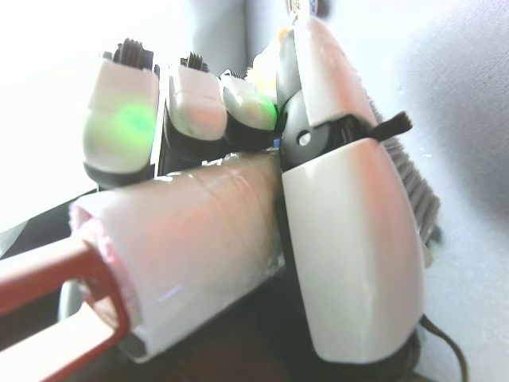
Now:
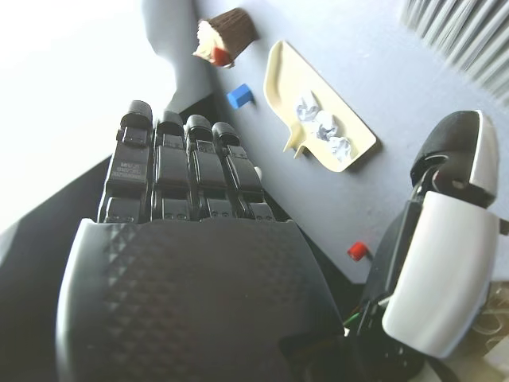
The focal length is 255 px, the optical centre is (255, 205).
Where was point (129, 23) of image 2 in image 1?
[179, 42]
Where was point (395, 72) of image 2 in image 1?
[461, 192]
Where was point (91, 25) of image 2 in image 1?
[139, 38]
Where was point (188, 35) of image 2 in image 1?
[237, 62]
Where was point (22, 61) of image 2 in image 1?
[60, 63]
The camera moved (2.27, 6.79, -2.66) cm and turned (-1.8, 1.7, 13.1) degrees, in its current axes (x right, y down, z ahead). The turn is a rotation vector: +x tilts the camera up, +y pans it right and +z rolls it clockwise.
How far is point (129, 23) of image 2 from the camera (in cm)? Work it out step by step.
In image 1: (179, 42)
Lens distortion: too large to triangulate
Depth ~ 39.0 cm
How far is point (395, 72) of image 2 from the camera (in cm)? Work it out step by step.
In image 1: (461, 192)
Lens distortion: too large to triangulate
Depth ~ 22.1 cm
